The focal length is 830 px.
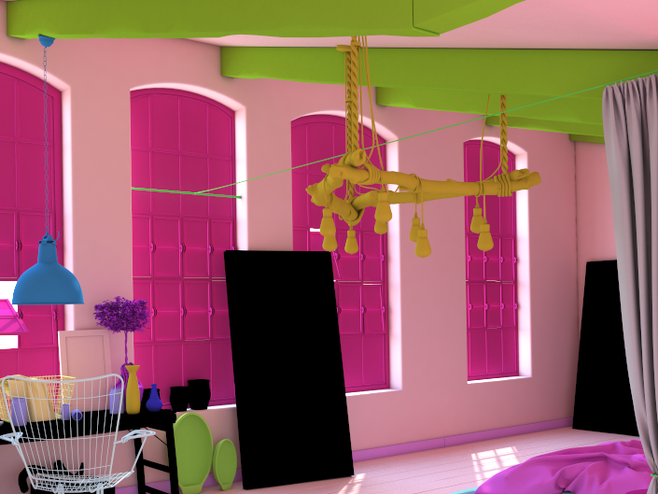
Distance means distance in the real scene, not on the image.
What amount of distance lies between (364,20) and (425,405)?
671 centimetres

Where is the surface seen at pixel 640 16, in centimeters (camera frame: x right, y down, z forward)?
(141, -104, 390)

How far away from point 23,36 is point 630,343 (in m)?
4.96

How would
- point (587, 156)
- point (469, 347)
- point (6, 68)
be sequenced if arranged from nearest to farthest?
point (6, 68)
point (469, 347)
point (587, 156)

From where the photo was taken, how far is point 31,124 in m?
6.92

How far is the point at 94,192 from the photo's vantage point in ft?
23.0

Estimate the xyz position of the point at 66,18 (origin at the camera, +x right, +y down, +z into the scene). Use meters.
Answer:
(-1.79, -1.56, 5.67)

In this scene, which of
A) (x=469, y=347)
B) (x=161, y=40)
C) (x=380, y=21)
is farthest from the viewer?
(x=469, y=347)

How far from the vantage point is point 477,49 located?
218 inches

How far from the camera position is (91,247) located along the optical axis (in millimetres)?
6946

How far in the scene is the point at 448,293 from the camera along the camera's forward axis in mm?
9768

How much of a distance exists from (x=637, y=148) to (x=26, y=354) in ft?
16.2

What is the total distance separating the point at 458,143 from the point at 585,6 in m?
6.32

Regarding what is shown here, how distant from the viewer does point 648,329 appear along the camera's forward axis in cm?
425

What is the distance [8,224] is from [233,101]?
2.47m

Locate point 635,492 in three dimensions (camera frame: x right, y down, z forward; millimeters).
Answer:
(1922, 1544, 5217)

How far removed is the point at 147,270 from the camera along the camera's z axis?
7505 mm

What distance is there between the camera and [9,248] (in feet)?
22.0

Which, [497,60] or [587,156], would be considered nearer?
[497,60]

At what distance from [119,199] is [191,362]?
170cm

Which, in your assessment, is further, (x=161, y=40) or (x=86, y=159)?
(x=161, y=40)

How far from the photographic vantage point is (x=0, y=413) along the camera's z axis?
621cm

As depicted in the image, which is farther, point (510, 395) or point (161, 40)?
point (510, 395)
